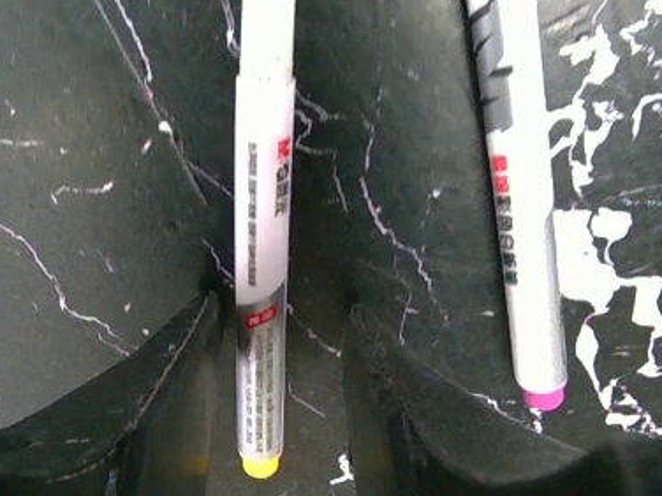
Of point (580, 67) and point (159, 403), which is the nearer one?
point (159, 403)

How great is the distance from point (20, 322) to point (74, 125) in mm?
52

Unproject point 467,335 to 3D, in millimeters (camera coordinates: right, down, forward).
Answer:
(30, 19, 155)

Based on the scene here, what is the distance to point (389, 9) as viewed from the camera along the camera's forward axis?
0.11 metres

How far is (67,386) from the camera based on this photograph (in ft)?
0.53

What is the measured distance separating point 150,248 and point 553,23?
0.282ft

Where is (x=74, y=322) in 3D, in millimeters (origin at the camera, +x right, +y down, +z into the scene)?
(-57, 17, 150)

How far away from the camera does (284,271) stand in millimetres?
135

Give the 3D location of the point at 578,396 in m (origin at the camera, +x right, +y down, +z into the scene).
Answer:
(0.058, 0.035, 0.168)

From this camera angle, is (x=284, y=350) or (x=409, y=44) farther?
(x=284, y=350)

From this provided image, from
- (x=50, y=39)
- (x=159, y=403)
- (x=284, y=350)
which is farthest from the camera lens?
(x=284, y=350)

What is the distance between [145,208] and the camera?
133mm

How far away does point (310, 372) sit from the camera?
16.1cm

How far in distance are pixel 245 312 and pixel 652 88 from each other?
8.5cm

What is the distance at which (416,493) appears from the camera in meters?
0.06

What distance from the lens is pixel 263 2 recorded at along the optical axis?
0.11 meters

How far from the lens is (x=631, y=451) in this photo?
35mm

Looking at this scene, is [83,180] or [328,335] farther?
[328,335]

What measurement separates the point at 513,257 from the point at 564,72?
0.114 ft

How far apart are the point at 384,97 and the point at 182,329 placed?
2.12 inches

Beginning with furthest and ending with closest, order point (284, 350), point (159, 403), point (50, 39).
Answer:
1. point (284, 350)
2. point (50, 39)
3. point (159, 403)

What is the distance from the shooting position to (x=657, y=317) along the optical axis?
0.15 metres
